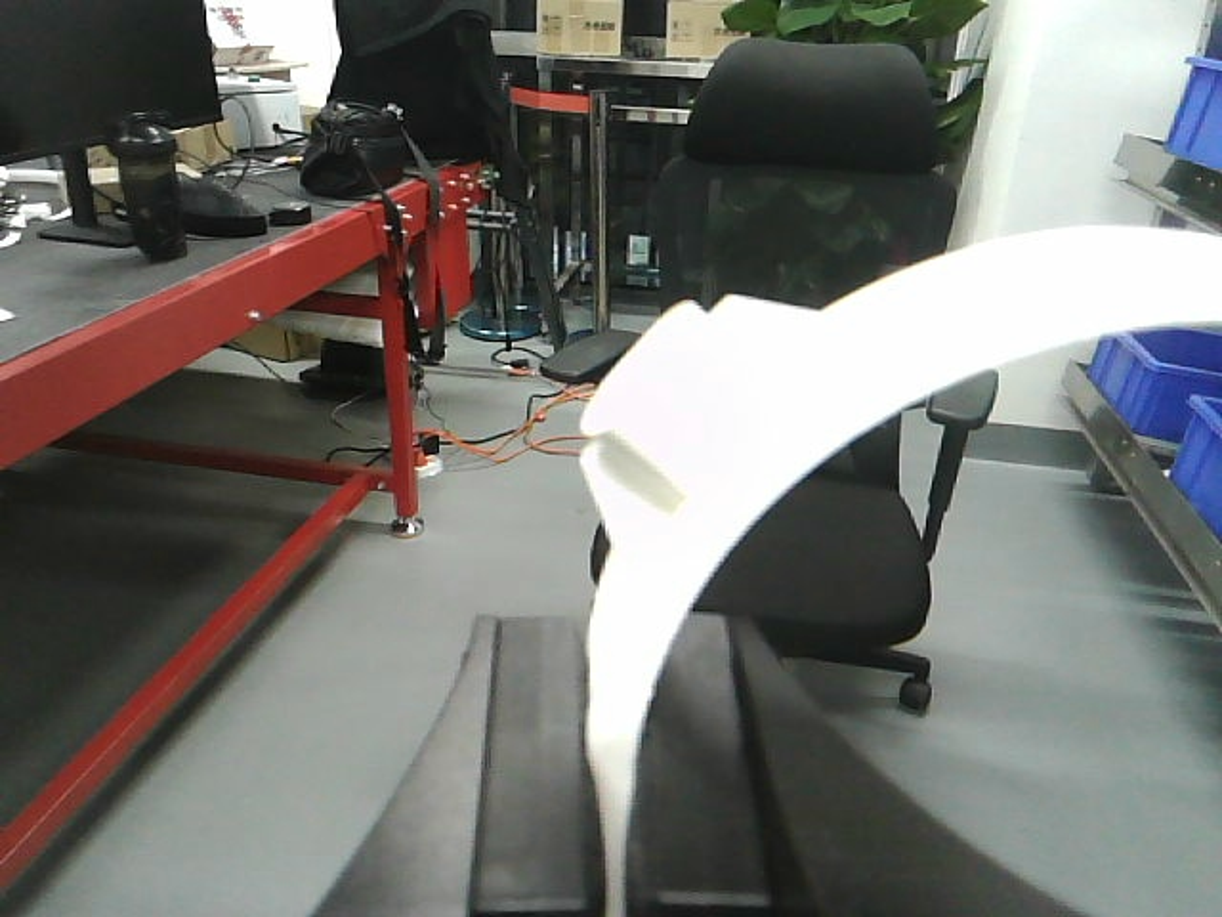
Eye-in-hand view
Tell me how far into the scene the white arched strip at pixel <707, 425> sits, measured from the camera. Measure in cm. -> Roughly 9.7 cm.
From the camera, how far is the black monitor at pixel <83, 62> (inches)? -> Roughly 57.3 in.
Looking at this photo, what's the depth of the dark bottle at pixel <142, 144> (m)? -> Roughly 1.355 m.
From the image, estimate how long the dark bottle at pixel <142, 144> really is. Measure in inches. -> Roughly 8.1 in.
